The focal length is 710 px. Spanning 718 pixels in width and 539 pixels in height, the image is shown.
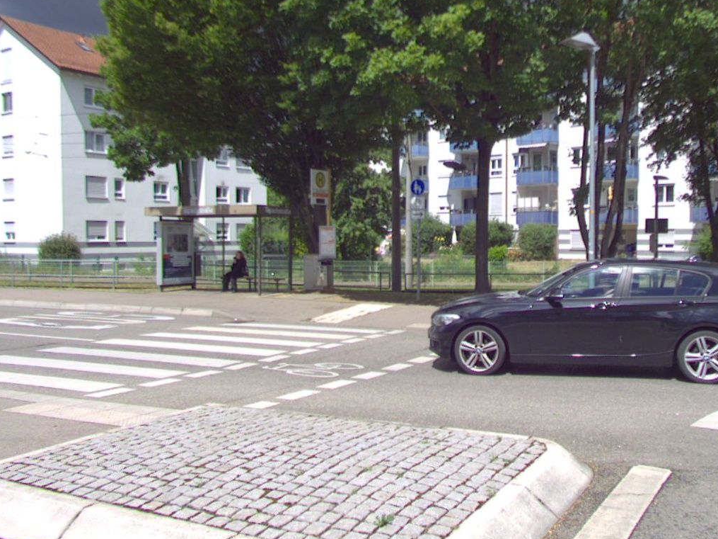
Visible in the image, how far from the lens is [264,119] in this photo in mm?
22478

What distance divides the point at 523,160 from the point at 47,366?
43292 millimetres

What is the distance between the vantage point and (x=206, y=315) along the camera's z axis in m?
16.6

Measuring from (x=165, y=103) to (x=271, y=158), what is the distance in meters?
3.20

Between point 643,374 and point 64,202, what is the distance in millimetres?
42084

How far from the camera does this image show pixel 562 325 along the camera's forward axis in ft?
27.4

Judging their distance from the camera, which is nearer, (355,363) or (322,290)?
(355,363)

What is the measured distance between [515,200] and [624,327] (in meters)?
42.9

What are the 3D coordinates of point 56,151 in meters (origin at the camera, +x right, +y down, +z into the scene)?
(-18.08, -6.90, 44.37)

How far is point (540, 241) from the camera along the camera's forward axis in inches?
1752

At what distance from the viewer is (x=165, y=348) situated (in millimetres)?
11496

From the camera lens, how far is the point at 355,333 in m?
12.9

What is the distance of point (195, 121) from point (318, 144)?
137 inches

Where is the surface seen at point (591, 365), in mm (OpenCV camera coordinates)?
(3050, 1227, 9026)

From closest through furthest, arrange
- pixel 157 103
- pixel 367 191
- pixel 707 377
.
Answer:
pixel 707 377
pixel 157 103
pixel 367 191

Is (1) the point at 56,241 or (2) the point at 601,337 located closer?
(2) the point at 601,337

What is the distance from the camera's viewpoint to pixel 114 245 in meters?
47.0

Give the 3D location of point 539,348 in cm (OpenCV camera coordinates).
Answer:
(219, 92, 839)

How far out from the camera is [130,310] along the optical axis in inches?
708

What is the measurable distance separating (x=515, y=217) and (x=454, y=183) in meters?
5.43

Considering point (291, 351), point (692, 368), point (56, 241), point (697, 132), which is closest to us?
point (692, 368)

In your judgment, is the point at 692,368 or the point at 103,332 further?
the point at 103,332

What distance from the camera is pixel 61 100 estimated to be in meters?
44.0
